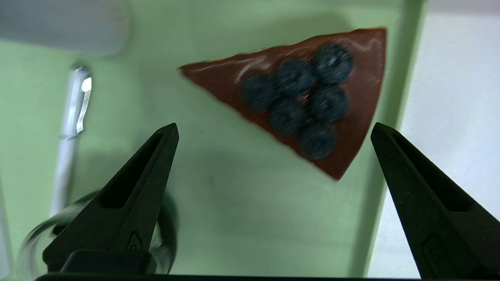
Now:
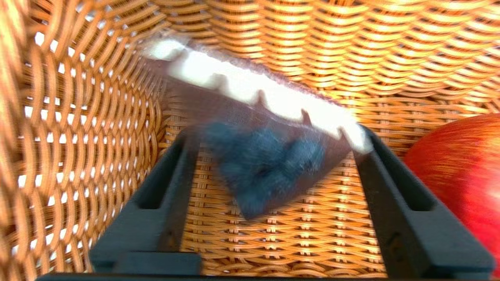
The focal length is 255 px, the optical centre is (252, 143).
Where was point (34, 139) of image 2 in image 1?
out of view
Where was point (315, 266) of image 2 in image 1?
out of view
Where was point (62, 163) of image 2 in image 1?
out of view
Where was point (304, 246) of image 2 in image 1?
out of view
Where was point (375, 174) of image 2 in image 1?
on the gripper
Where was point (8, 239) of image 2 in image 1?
out of view
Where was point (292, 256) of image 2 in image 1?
out of view
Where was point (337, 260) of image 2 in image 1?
out of view
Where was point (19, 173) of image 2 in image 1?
out of view
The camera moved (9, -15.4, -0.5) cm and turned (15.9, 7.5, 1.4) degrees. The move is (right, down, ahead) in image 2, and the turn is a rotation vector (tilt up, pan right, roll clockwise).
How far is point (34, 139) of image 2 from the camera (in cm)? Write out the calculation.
Same point in image 1: out of view, so can't triangulate
Depth ≈ 9.5 cm
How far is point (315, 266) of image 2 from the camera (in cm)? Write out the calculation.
Same point in image 1: out of view, so can't triangulate
Depth ≈ 16.2 cm
